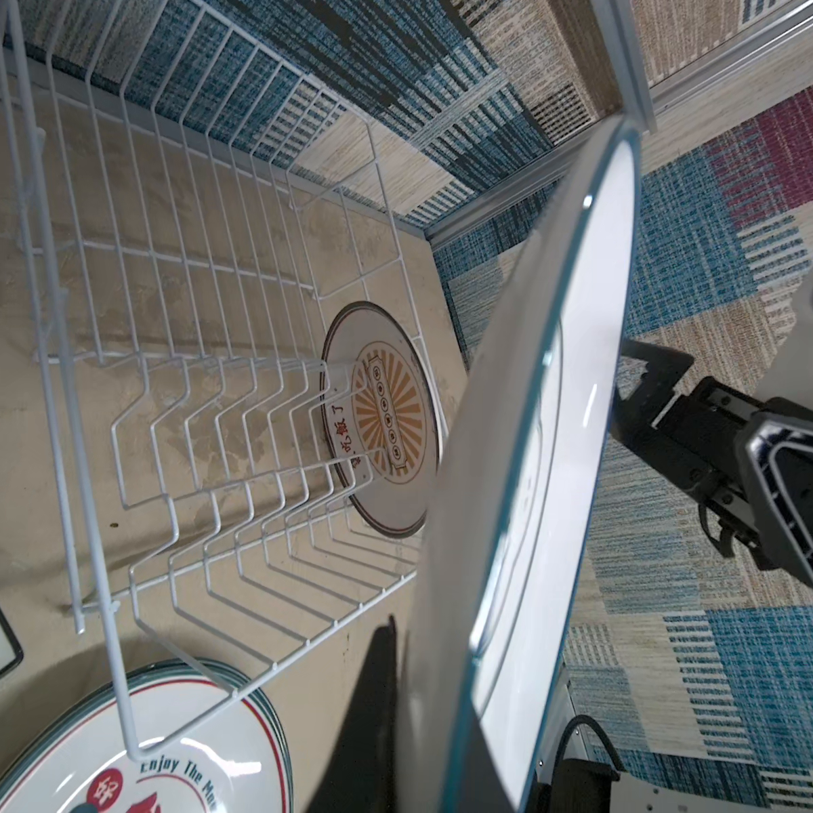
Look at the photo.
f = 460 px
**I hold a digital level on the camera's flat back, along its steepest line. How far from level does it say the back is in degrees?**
about 56 degrees

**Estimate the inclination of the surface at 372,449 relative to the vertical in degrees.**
about 12 degrees

